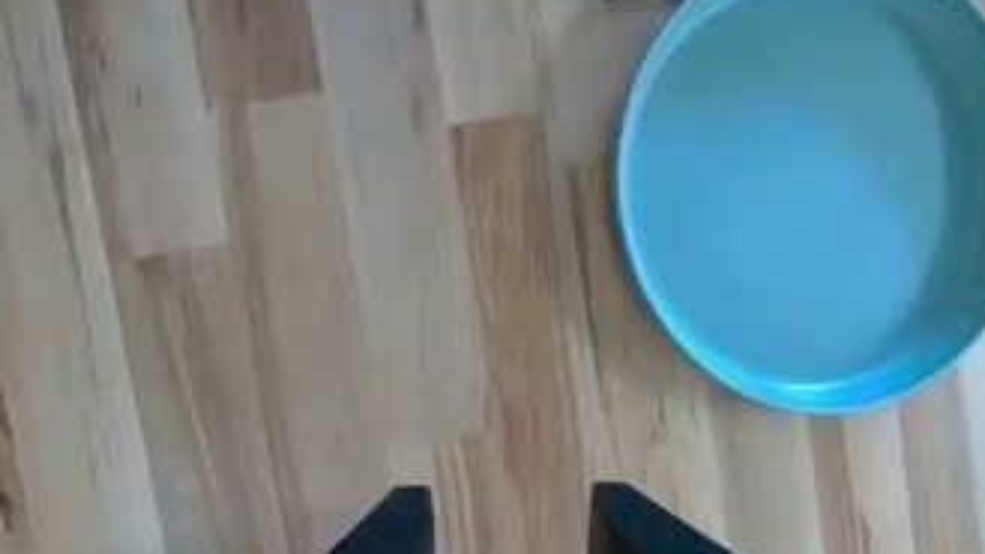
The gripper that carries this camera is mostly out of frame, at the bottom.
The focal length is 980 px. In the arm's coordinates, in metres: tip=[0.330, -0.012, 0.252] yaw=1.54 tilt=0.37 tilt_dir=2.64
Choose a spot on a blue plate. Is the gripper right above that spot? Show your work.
Blue plate: pixel (830, 175)
Where the gripper would land: (335, 388)
Error right in the picture ≈ 0.205 m
Error up in the picture ≈ 0.087 m
Picture right, in the arm's axes = (cos(yaw), sin(yaw)) = (cos(1.54), sin(1.54)) = (0.031, 1.000)
Picture up, in the arm's axes = (-sin(yaw), cos(yaw)) = (-1.000, 0.031)
Move = error right × picture right + error up × picture up = 0.205 × (0.031, 1.000) + 0.087 × (-1.000, 0.031) = (-0.081, 0.208) m
New position = tip + move = (0.330, -0.012) + (-0.081, 0.208) = (0.249, 0.196) m
Length of the move = √((-0.081)² + 0.208²) = 0.223 m
Lined up (within 0.02 m)? 0.223 ≥ 0.02, so no
